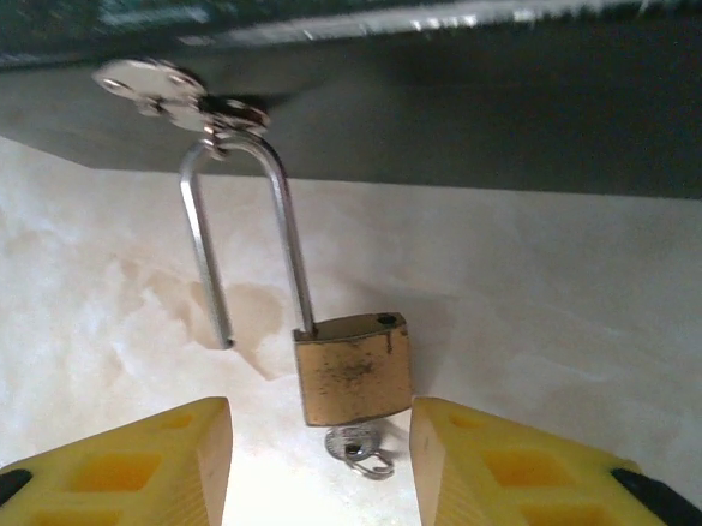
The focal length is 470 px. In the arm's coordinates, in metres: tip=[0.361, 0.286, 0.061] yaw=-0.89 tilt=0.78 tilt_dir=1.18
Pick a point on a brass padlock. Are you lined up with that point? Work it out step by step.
Brass padlock: at (352, 370)
Where the gripper would land if lowered vertically: (370, 404)
Offset right in the picture ≈ -0.004 m
Offset up in the picture ≈ 0.008 m
Picture right, in the arm's axes = (cos(yaw), sin(yaw)) = (cos(-0.89), sin(-0.89)) = (0.629, -0.777)
Picture up, in the arm's axes = (-sin(yaw), cos(yaw)) = (0.777, 0.629)
Move = offset right · picture right + offset up · picture up = -0.004 · (0.629, -0.777) + 0.008 · (0.777, 0.629) = (0.004, 0.008) m
New position = tip + move = (0.361, 0.286) + (0.004, 0.008) = (0.365, 0.294) m
Length of the move = √(0.004² + 0.008²) = 0.009 m
Lined up (within 0.02 m)? 0.009 < 0.02, so yes
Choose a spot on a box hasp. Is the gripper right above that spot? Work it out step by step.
Box hasp: at (162, 88)
Where the gripper would land if lowered vertically: (370, 404)
Offset right in the picture ≈ -0.019 m
Offset up in the picture ≈ 0.062 m
Picture right, in the arm's axes = (cos(yaw), sin(yaw)) = (cos(-0.89), sin(-0.89)) = (0.629, -0.777)
Picture up, in the arm's axes = (-sin(yaw), cos(yaw)) = (0.777, 0.629)
Move = offset right · picture right + offset up · picture up = -0.019 · (0.629, -0.777) + 0.062 · (0.777, 0.629) = (0.036, 0.054) m
New position = tip + move = (0.361, 0.286) + (0.036, 0.054) = (0.397, 0.340) m
Length of the move = √(0.036² + 0.054²) = 0.065 m
Lined up (within 0.02 m)? 0.065 ≥ 0.02, so no
